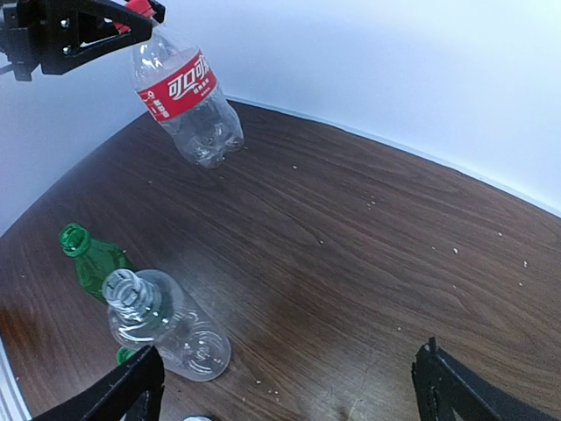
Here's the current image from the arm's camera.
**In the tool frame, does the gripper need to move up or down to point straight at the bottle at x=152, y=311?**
Down.

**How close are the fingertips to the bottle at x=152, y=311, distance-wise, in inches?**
~5.0 inches.

